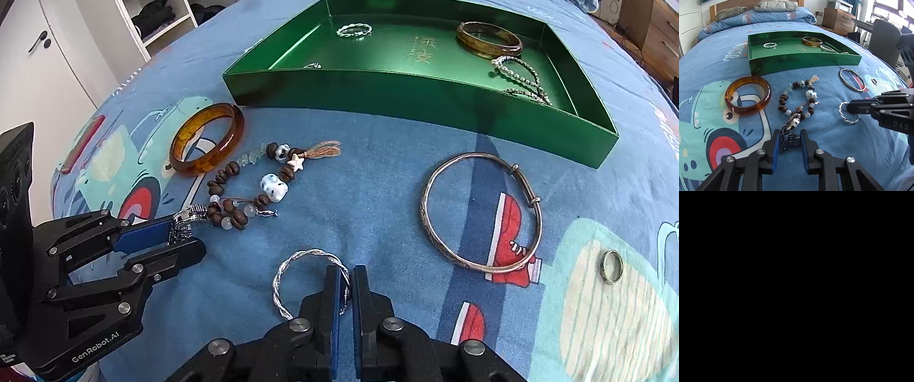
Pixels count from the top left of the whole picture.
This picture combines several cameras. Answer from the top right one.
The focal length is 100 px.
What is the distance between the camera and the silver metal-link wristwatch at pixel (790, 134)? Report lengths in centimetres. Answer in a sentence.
Seen from the camera, the silver metal-link wristwatch at pixel (790, 134) lies at a depth of 11 centimetres.
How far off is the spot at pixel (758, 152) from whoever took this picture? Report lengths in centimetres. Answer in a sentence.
The spot at pixel (758, 152) sits 7 centimetres from the camera.
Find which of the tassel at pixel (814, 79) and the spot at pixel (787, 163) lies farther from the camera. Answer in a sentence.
Of the tassel at pixel (814, 79) and the spot at pixel (787, 163), the more distant from the viewpoint is the tassel at pixel (814, 79).
